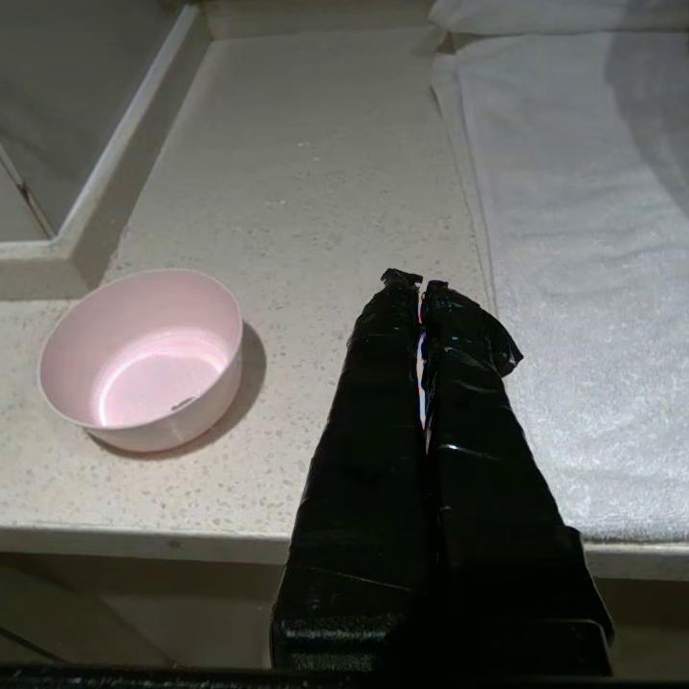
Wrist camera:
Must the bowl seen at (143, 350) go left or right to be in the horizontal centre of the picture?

right

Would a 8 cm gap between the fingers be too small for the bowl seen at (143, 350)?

yep

